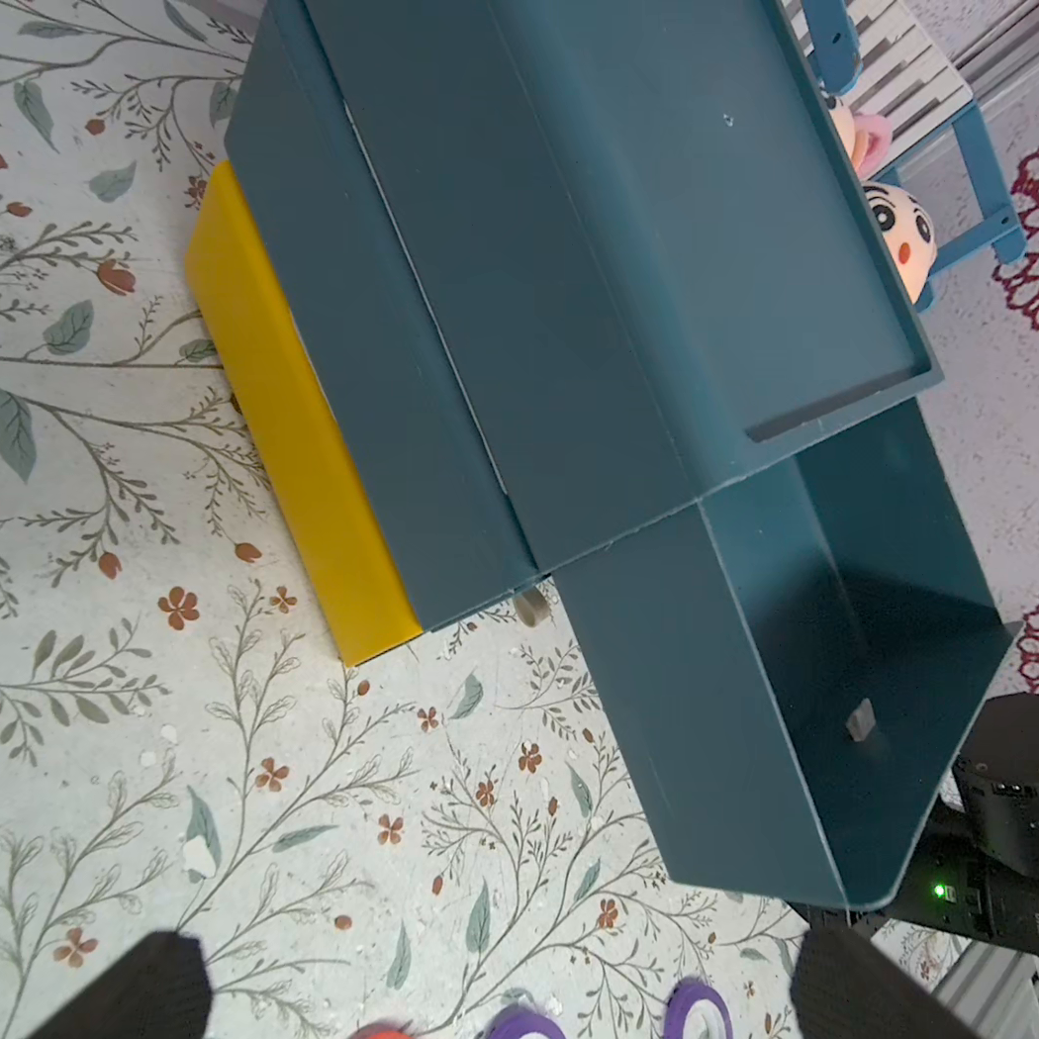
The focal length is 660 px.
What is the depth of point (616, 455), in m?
0.172
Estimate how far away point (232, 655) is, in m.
0.293
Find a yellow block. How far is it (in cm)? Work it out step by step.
Location: (232, 274)
Edge pixels: (202, 206), (384, 650)
Apparent span = √((384 − 202)² + (650 − 206)²) = 480 px
Actual span ≈ 19.1 cm
Distance = focal length × actual span ÷ apparent span = 660 × 19.1 ÷ 480 = 26.3 cm
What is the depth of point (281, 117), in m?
0.228
